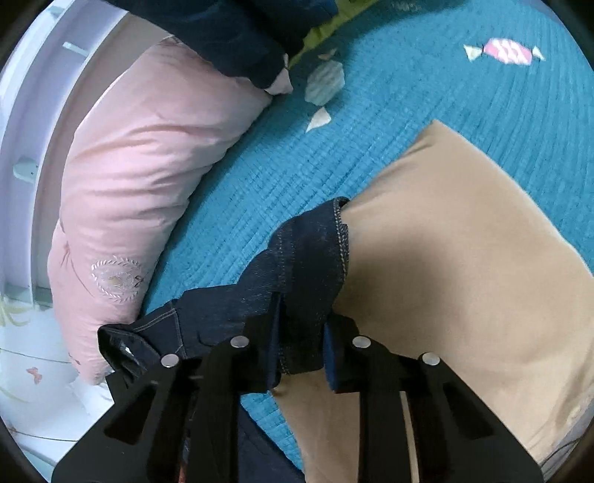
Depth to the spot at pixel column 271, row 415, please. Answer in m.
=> 0.236 m from the camera.
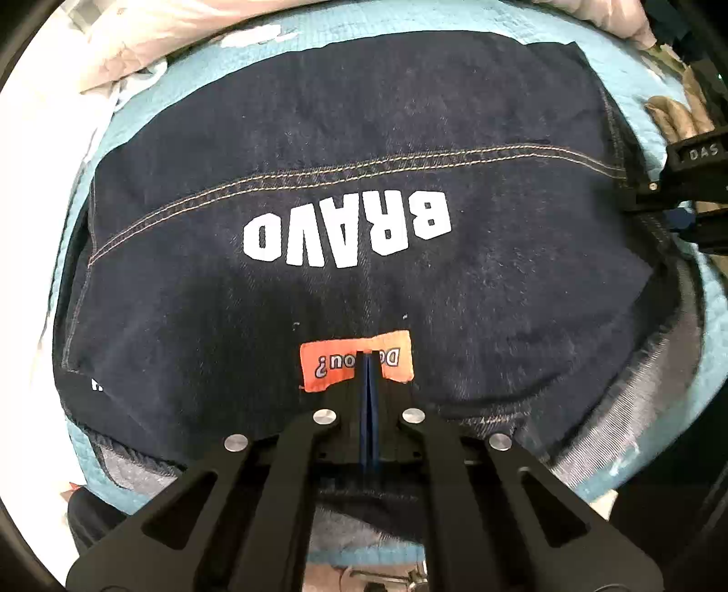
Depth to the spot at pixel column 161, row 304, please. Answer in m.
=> 0.148 m from the camera.
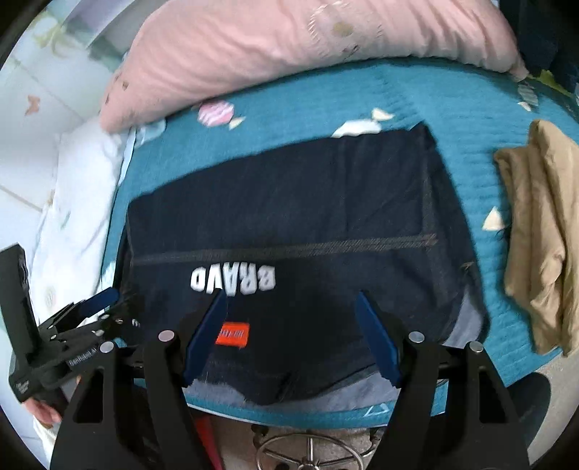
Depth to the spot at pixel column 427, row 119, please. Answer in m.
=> 0.248 m from the camera.
